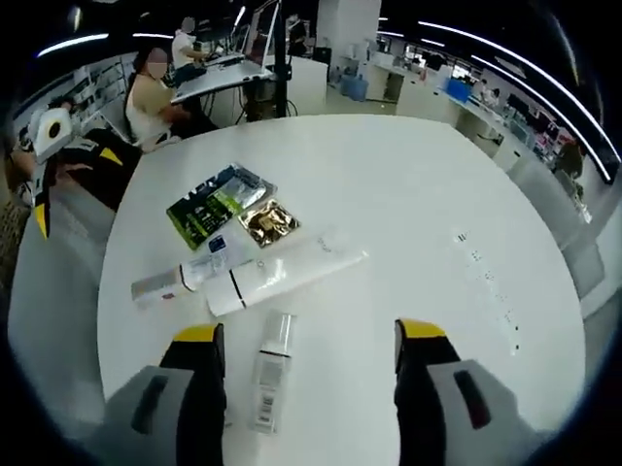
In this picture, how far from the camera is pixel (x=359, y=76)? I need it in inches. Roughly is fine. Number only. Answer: 103
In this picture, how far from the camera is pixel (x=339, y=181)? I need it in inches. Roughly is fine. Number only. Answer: 13
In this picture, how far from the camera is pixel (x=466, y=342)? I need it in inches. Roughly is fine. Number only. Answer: 7
